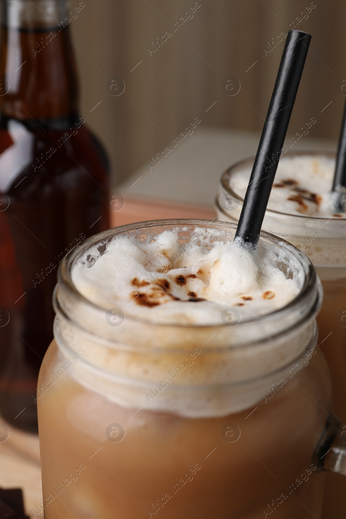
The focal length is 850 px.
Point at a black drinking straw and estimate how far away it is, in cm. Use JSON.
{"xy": [273, 135], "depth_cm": 24.1}
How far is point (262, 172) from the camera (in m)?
0.24
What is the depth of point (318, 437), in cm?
23.1
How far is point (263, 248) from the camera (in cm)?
25.0
